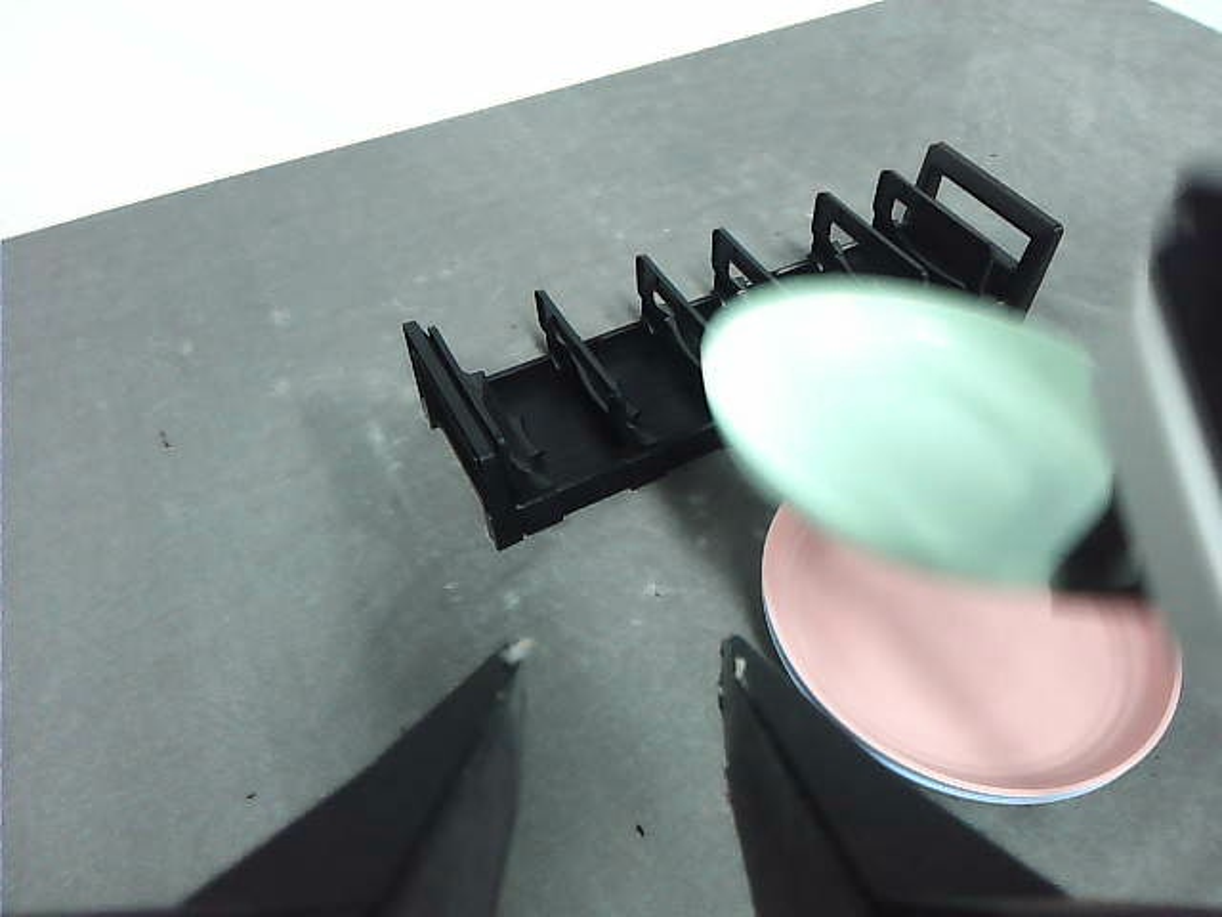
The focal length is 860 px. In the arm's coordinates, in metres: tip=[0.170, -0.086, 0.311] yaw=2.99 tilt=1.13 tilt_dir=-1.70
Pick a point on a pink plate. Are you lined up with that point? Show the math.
Pink plate: pixel (1028, 696)
Where the gripper would land if it went straight down: below the image
Offset right in the image ≈ 0.185 m
Offset up in the image ≈ 0.149 m
Image right, in the arm's axes = (cos(yaw), sin(yaw)) = (cos(2.99), sin(2.99)) = (-0.989, 0.151)
Image up, in the arm's axes = (-sin(yaw), cos(yaw)) = (-0.151, -0.989)
Move = offset right × image right + offset up × image up = 0.185 × (-0.989, 0.151) + 0.149 × (-0.151, -0.989) = (-0.205, -0.119) m
New position = tip + move = (0.170, -0.086) + (-0.205, -0.119) = (-0.035, -0.205) m
Length of the move = √((-0.205)² + (-0.119)²) = 0.237 m
Lined up (within 0.02 m)? 0.237 ≥ 0.02, so no
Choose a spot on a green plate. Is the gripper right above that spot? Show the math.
Green plate: pixel (927, 425)
Where the gripper would land if it went straight down: below the image
Offset right in the image ≈ 0.120 m
Offset up in the image ≈ 0.200 m
Image right, in the arm's axes = (cos(yaw), sin(yaw)) = (cos(2.99), sin(2.99)) = (-0.989, 0.151)
Image up, in the arm's axes = (-sin(yaw), cos(yaw)) = (-0.151, -0.989)
Move = offset right × image right + offset up × image up = 0.120 × (-0.989, 0.151) + 0.200 × (-0.151, -0.989) = (-0.149, -0.180) m
New position = tip + move = (0.170, -0.086) + (-0.149, -0.180) = (0.021, -0.266) m
Length of the move = √((-0.149)² + (-0.180)²) = 0.234 m
Lined up (within 0.02 m)? 0.234 ≥ 0.02, so no
